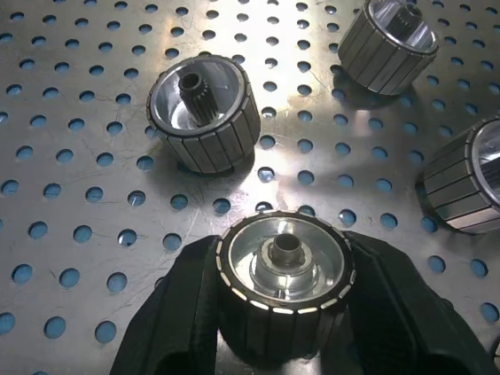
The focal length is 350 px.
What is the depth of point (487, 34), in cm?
17.6
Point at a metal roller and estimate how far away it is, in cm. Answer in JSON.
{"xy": [389, 43], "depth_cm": 12.9}
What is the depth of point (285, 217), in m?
0.11
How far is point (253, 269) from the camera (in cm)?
9.5
